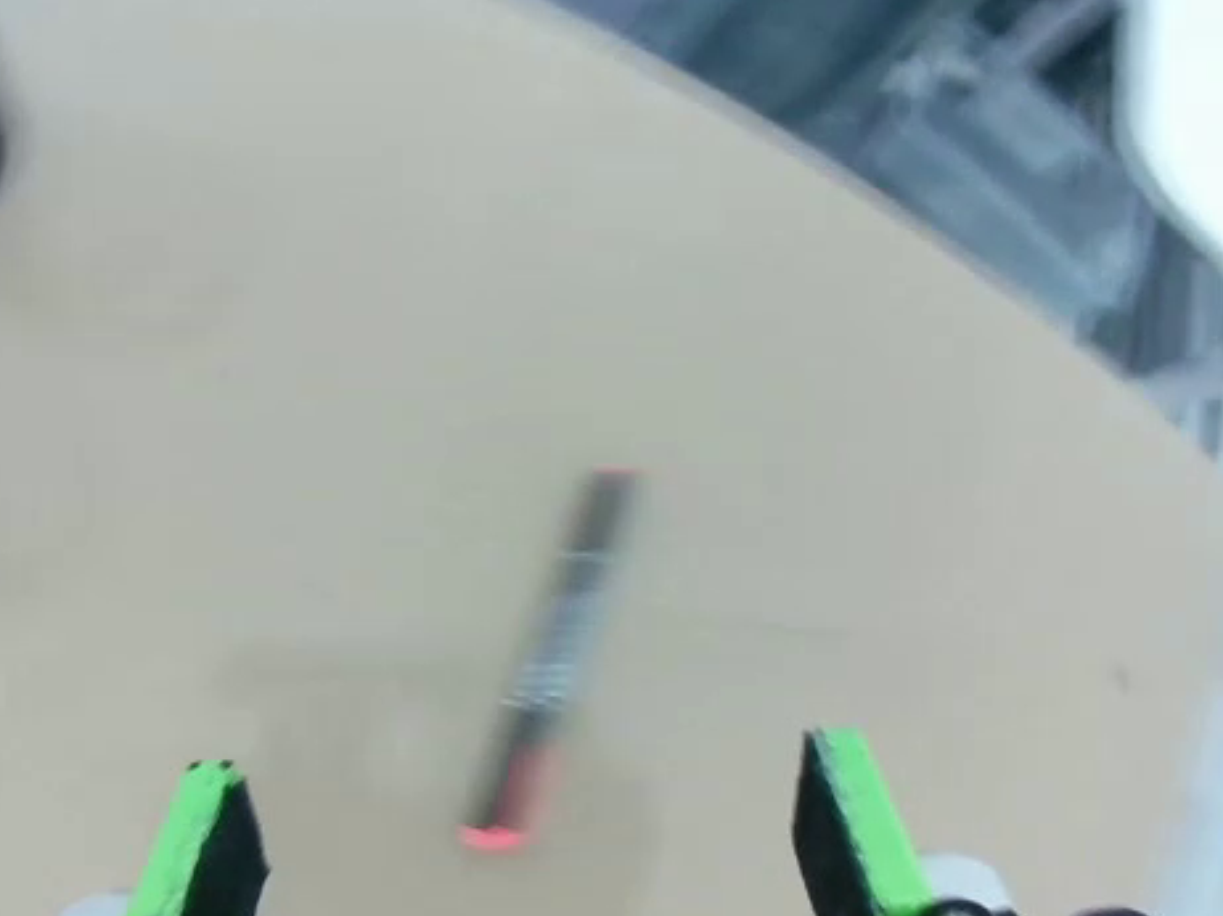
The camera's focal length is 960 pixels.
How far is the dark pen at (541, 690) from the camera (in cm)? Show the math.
Real size ≈ 13.4 cm
Opposite edges: (488, 846), (618, 471)
Size in pixels = √((618 - 488)² + (846 - 471)²) = 397 px
Depth = focal length · real size / size in pixels = 960 · 13.4 / 397 = 32.4 cm
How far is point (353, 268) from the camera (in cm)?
32.4
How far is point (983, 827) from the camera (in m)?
0.340
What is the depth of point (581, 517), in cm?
32.6
